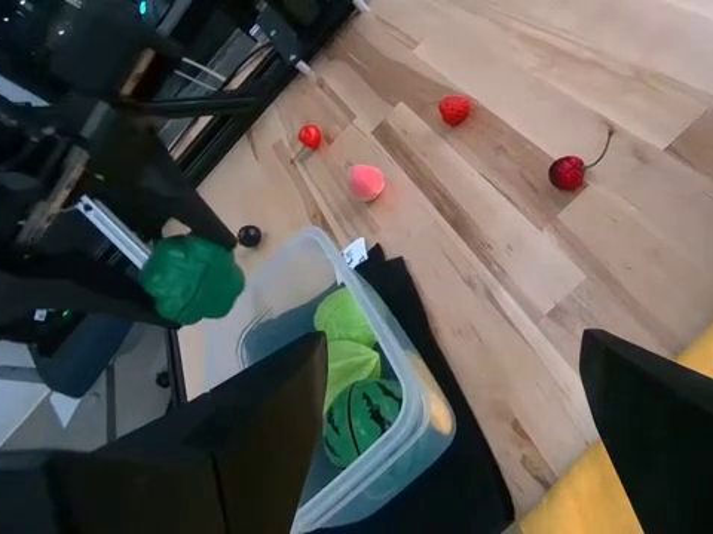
Prompt: Which way, leftward or rightward in the camera's view, must the cherry near (569, 172) be slid to knock into the strawberry near (453, 109)?
Response: leftward

Prompt: Tallying items from right to left across the image, does the cherry near (569, 172) get tallied before the strawberry near (453, 109)?
Response: yes

